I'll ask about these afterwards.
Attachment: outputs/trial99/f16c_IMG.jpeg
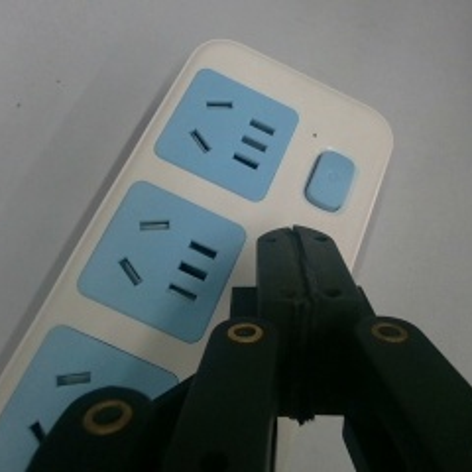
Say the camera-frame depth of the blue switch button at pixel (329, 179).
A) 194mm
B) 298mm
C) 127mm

C) 127mm

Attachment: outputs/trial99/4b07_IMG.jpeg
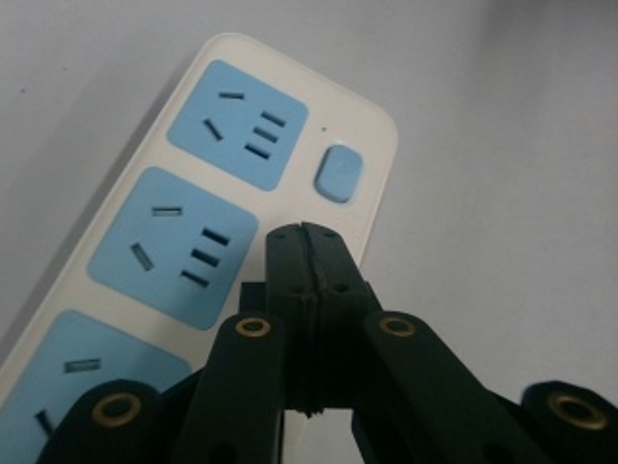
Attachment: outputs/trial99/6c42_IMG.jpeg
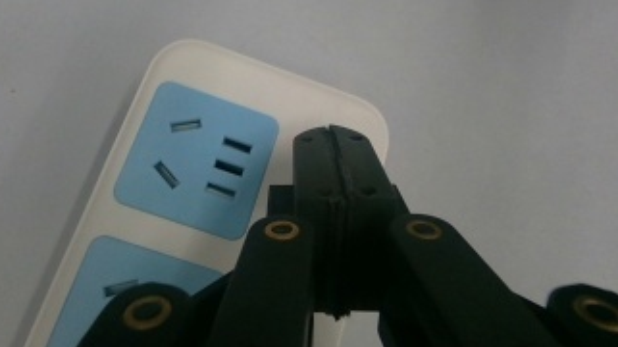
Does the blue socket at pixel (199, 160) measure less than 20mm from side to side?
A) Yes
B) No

B) No

